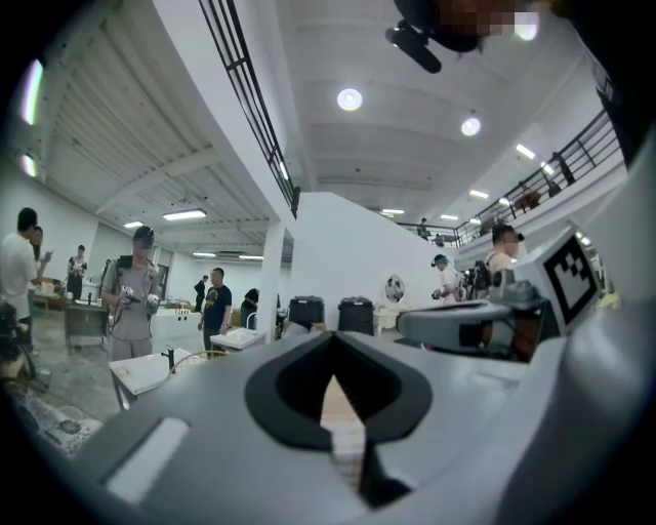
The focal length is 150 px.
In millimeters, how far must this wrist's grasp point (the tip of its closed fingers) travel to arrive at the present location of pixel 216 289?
2475

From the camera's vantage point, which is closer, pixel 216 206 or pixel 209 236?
pixel 216 206

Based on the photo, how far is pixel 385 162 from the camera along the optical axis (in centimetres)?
521.9

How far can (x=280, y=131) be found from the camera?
2832 millimetres

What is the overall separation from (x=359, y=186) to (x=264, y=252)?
5.842m

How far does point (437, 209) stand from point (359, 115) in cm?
666.9

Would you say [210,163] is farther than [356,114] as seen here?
No

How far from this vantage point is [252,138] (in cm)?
139.6

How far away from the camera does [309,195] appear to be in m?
3.833

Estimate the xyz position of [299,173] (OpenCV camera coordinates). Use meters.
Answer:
(-1.239, -3.492, 5.990)

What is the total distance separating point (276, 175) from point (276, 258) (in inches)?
62.44

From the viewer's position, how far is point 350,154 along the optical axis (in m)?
5.046

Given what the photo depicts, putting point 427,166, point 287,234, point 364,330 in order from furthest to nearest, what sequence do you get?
point 427,166 > point 287,234 > point 364,330

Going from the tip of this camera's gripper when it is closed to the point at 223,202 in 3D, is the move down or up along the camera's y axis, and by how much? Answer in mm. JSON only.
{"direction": "up", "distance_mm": 1021}

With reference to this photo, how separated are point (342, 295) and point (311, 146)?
502.8 centimetres

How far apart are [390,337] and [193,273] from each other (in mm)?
7309

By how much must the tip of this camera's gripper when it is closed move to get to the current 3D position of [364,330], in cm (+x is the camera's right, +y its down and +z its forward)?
(55.2, 113.1, 217.2)

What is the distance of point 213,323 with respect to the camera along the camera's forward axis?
177.1cm

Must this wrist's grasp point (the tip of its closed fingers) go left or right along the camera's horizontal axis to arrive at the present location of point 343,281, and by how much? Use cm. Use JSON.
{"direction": "right", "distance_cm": 30.5}

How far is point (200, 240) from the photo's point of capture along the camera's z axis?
4240 millimetres

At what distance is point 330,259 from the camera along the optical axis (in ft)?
11.022

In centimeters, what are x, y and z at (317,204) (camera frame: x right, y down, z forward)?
(-30.0, -130.4, 374.3)

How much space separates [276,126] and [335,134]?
253.5 cm

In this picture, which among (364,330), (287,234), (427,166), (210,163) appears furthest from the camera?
(427,166)

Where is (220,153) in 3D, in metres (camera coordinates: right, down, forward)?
(-1.051, -1.004, 1.147)

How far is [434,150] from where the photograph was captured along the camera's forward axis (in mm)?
4245
